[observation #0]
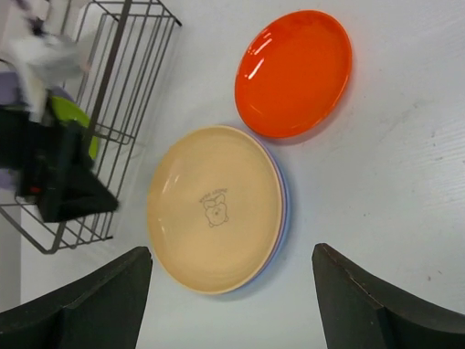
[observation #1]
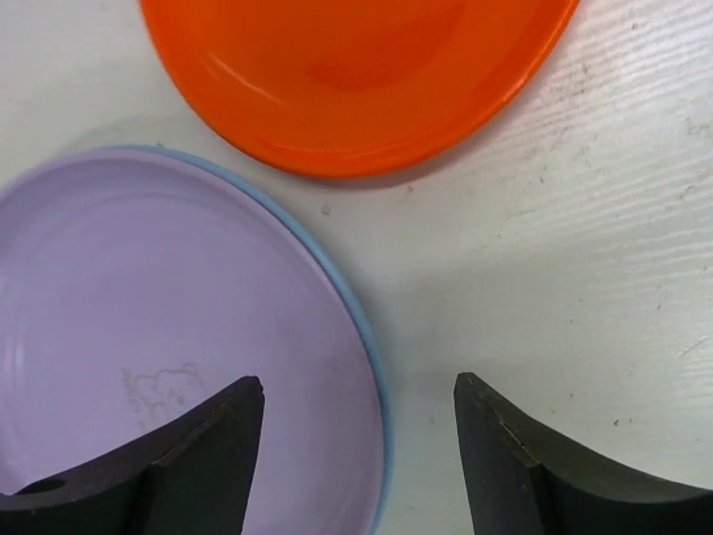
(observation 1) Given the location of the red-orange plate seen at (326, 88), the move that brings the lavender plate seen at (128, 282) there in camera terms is 0.081 m to the right, 0.062 m up and 0.031 m back.
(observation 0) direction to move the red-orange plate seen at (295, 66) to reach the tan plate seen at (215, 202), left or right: left
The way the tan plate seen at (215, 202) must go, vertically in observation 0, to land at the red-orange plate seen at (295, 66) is up.
